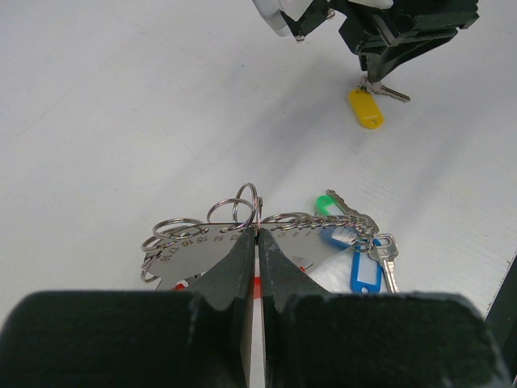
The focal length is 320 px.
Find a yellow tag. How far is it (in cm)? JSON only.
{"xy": [368, 113], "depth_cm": 29.5}
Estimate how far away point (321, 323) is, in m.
0.032
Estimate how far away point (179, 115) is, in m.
0.320
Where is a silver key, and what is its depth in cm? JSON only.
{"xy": [376, 88], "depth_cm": 30.8}
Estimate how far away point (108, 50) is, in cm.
37.3
